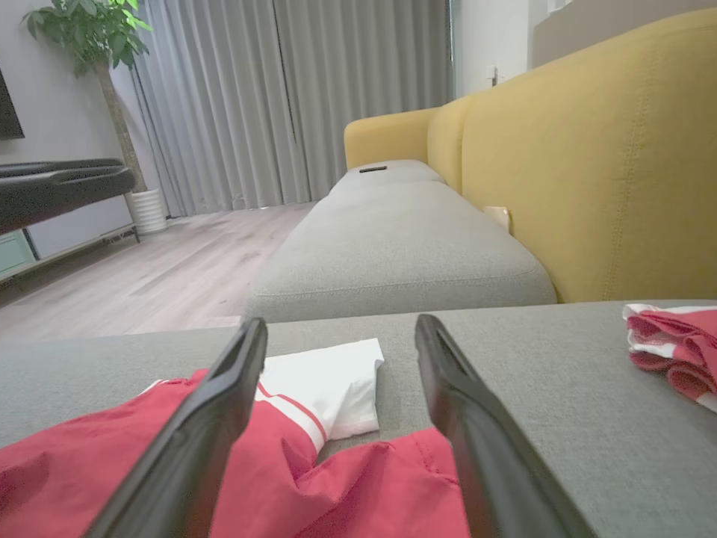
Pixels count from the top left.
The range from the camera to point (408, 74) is 3.47 metres.
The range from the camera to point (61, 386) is 0.34 metres.
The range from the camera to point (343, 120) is 3.63 metres.
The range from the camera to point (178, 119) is 3.71 metres.
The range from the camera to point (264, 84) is 3.55 metres.
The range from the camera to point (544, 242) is 0.72 metres.
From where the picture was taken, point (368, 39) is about 3.39 metres away.
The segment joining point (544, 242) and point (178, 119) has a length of 3.97 metres.
